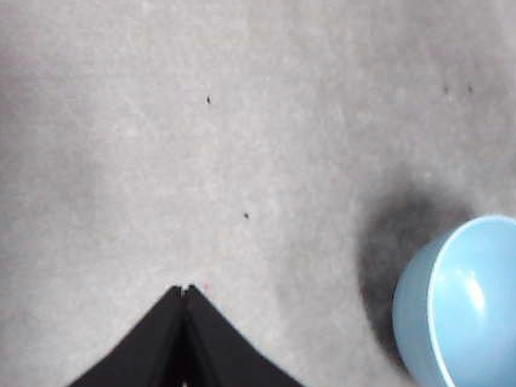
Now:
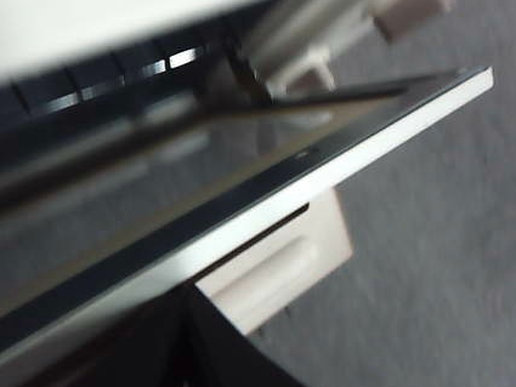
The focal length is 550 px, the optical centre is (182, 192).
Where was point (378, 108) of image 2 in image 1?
out of view
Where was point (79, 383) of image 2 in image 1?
on the gripper
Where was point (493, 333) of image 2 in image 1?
out of view
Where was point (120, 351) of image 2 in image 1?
on the gripper
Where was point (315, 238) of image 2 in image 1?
out of view
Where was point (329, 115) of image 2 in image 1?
out of view
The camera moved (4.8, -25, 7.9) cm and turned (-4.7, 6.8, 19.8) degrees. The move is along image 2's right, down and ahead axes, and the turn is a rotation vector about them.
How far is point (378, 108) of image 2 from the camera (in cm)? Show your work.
In image 1: out of view, so can't triangulate
Depth ≈ 16.5 cm
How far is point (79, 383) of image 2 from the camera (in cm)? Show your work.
In image 1: it moves with the camera, so can't triangulate
Depth ≈ 8.6 cm
